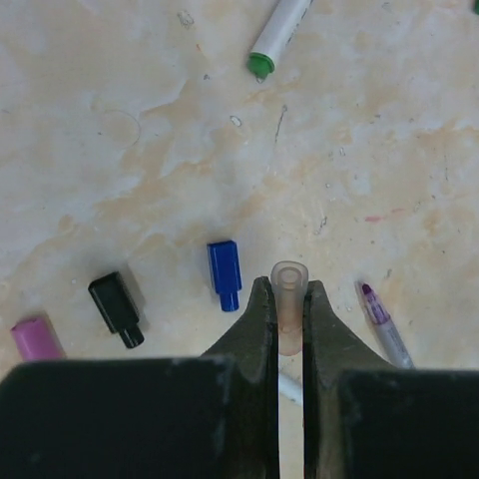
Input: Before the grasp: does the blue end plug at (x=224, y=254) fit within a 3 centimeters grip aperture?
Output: Yes
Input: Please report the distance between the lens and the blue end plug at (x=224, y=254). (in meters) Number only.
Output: 0.182
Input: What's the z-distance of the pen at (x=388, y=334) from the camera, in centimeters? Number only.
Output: 23.1
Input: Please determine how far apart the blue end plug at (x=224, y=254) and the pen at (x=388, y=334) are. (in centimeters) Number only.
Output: 11.3
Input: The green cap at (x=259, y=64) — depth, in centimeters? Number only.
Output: 17.5
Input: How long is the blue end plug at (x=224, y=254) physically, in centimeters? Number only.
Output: 3.4
